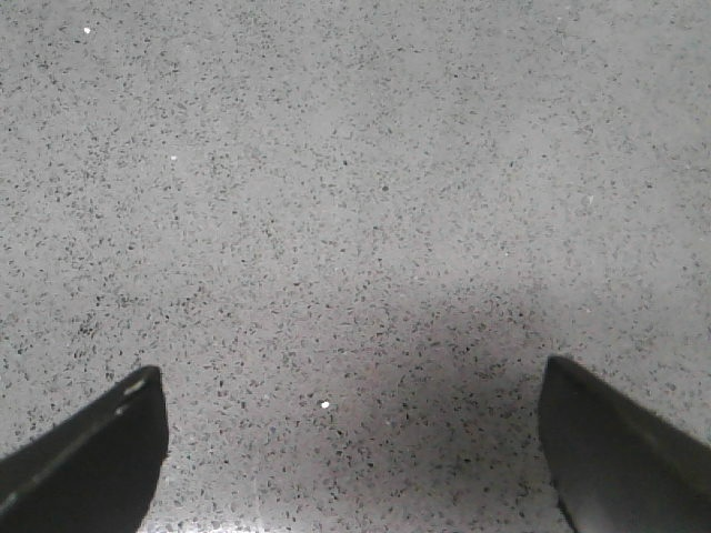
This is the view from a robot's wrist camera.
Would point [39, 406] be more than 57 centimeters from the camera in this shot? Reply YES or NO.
NO.

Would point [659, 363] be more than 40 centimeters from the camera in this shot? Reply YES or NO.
NO.

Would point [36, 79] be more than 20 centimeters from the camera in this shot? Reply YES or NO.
YES.

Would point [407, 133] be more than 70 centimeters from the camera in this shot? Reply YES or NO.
NO.

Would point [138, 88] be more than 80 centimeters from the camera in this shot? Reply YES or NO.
NO.

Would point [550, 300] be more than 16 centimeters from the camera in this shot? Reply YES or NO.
YES.

